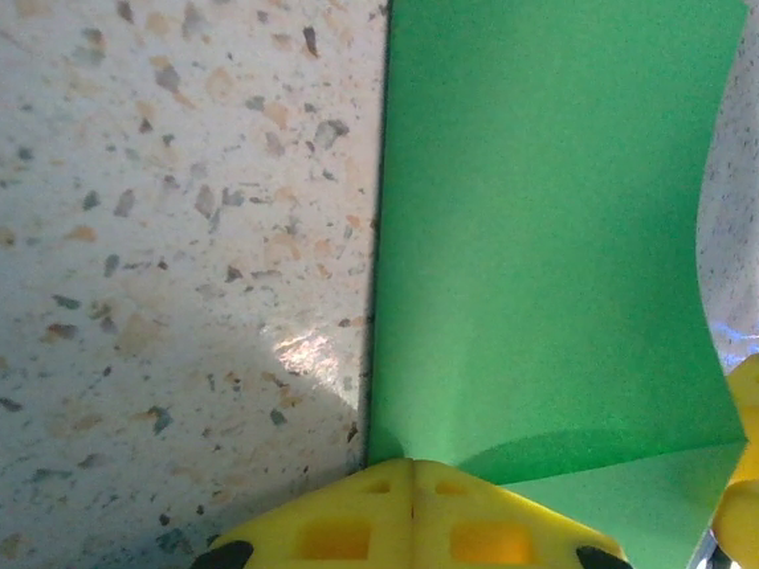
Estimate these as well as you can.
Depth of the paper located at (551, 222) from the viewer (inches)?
4.3
